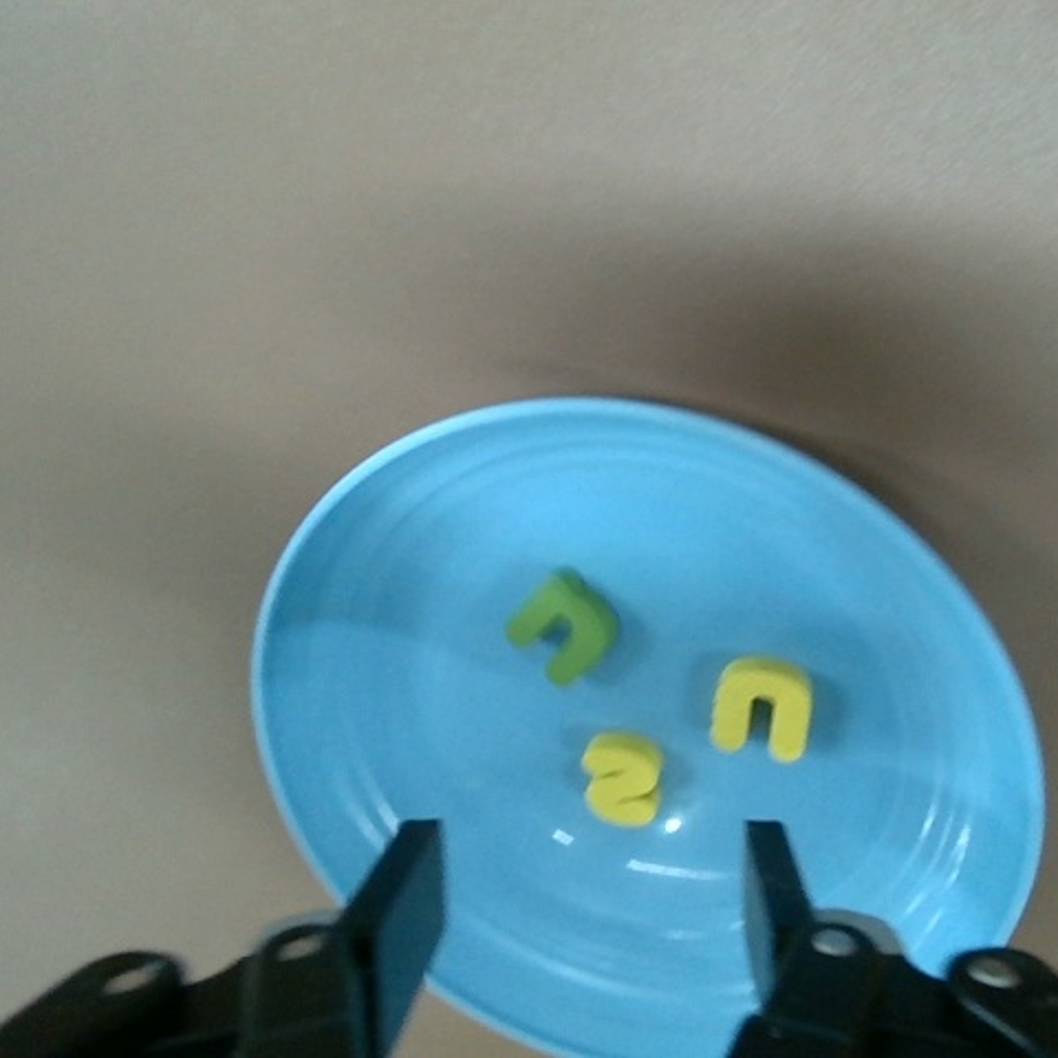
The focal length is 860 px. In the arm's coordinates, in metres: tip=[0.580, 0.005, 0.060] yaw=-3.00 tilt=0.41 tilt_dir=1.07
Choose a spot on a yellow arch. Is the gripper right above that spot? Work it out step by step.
Yellow arch: at (765, 675)
Spot straight below the gripper: (663, 691)
Offset right in the image ≈ 0.027 m
Offset up in the image ≈ 0.011 m
Image right, in the arm's axes = (cos(yaw), sin(yaw)) = (cos(-3.00), sin(-3.00)) = (-0.990, -0.141)
Image up, in the arm's axes = (-sin(yaw), cos(yaw)) = (0.141, -0.990)
Move = offset right × image right + offset up × image up = 0.027 × (-0.990, -0.141) + 0.011 × (0.141, -0.990) = (-0.025, -0.015) m
Target = tip + move = (0.580, 0.005) + (-0.025, -0.015) = (0.555, -0.010) m
Distance to move = √((-0.025)² + (-0.015)²) = 0.029 m
Lined up (within 0.02 m)? 0.029 ≥ 0.02, so no
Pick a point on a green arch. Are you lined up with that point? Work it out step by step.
Green arch: at (565, 620)
Spot straight below the gripper: (663, 691)
Offset right in the image ≈ -0.025 m
Offset up in the image ≈ 0.019 m
Image right, in the arm's axes = (cos(yaw), sin(yaw)) = (cos(-3.00), sin(-3.00)) = (-0.990, -0.141)
Image up, in the arm's axes = (-sin(yaw), cos(yaw)) = (0.141, -0.990)
Move = offset right × image right + offset up × image up = -0.025 × (-0.990, -0.141) + 0.019 × (0.141, -0.990) = (0.027, -0.015) m
Target = tip + move = (0.580, 0.005) + (0.027, -0.015) = (0.607, -0.010) m
Distance to move = √(0.027² + (-0.015)²) = 0.031 m
Lined up (within 0.02 m)? 0.031 ≥ 0.02, so no
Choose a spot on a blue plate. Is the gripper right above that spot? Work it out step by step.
Blue plate: at (375, 574)
Spot straight below the gripper: (663, 691)
Offset right in the image ≈ -0.072 m
Offset up in the image ≈ 0.029 m
Image right, in the arm's axes = (cos(yaw), sin(yaw)) = (cos(-3.00), sin(-3.00)) = (-0.990, -0.141)
Image up, in the arm's axes = (-sin(yaw), cos(yaw)) = (0.141, -0.990)
Move = offset right × image right + offset up × image up = -0.072 × (-0.990, -0.141) + 0.029 × (0.141, -0.990) = (0.075, -0.019) m
Target = tip + move = (0.580, 0.005) + (0.075, -0.019) = (0.655, -0.014) m
Distance to move = √(0.075² + (-0.019)²) = 0.077 m
Lined up (within 0.02 m)? 0.077 ≥ 0.02, so no
